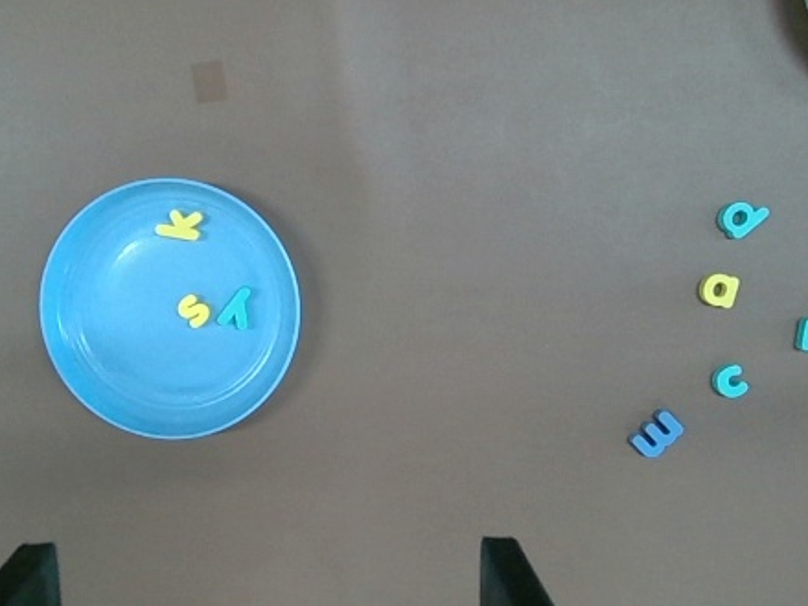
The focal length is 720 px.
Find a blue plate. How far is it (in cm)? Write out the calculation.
Location: (162, 378)
Endpoints: (41, 308), (299, 308)
Size in the image = 299 - 41 = 258 px
Real size ≈ 19.6 cm
Depth = focal length * real size / size in the image = 720 * 19.6 / 258 = 54.7 cm
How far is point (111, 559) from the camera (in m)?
0.59
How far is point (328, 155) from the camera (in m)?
0.55
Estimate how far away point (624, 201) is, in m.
0.54
